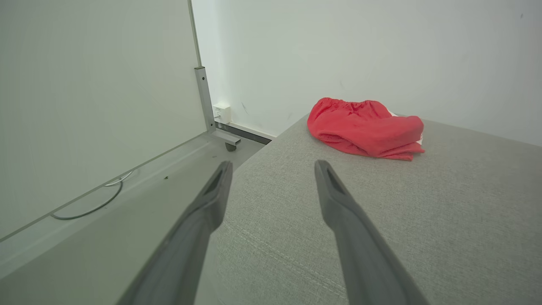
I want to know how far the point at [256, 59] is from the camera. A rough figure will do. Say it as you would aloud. Thirty-three inches
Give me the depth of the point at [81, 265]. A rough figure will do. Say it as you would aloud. Twenty inches
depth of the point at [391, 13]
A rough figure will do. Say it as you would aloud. Twenty-two inches
